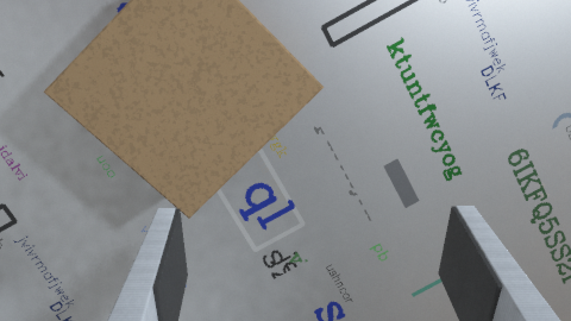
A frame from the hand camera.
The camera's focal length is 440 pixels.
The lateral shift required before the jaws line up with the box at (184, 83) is 0.042 meters to the left.
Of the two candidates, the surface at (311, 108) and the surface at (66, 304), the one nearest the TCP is the surface at (311, 108).
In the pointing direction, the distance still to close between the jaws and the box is 0.069 meters.
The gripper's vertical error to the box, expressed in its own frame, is 0.012 meters up.
